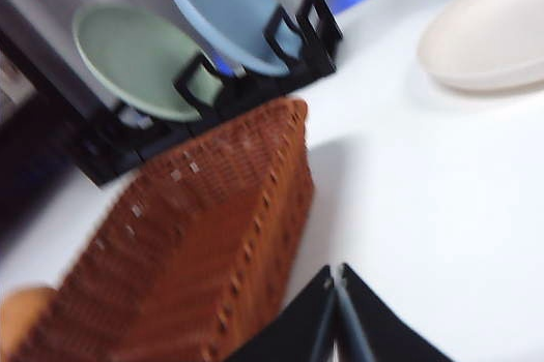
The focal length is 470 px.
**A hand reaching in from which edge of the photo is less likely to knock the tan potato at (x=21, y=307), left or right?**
right

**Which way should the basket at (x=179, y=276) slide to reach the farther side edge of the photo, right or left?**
right

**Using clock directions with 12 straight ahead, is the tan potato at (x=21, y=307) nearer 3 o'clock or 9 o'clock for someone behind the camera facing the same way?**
9 o'clock

